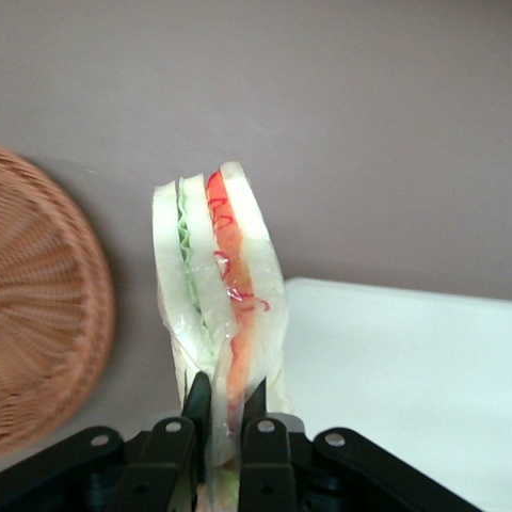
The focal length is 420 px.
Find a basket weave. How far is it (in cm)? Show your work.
Position in the image: (17, 292)
Edges: (16, 156), (16, 447)
Apparent size = 447 − 156 = 291 px
Actual size ≈ 25.8 cm
Depth = focal length × actual size ÷ apparent size = 420 × 25.8 ÷ 291 = 37.2 cm
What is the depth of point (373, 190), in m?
0.42
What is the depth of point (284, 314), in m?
0.16
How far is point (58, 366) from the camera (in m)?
0.41
